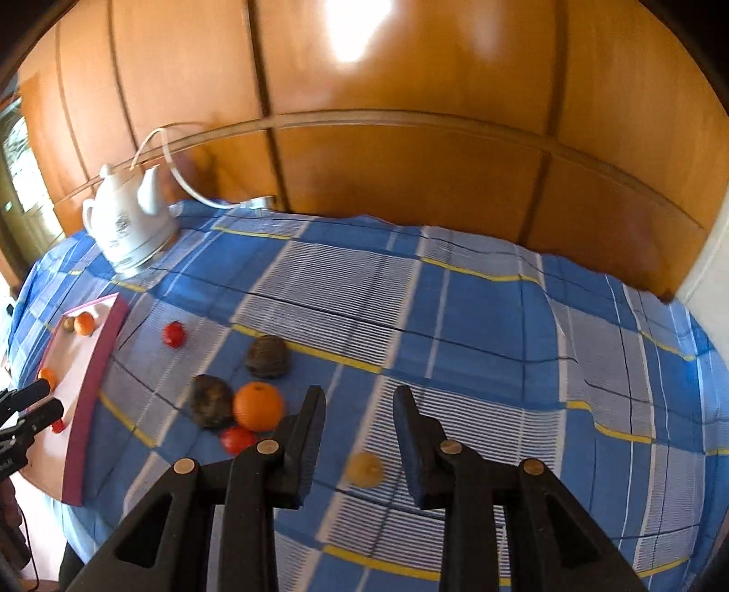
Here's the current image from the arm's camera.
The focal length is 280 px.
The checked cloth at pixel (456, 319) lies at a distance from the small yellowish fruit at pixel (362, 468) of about 0.17 m.
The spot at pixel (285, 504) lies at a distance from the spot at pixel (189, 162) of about 0.58 m.
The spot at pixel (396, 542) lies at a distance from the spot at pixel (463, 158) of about 0.41 m.
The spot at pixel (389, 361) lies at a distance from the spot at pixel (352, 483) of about 0.11 m.
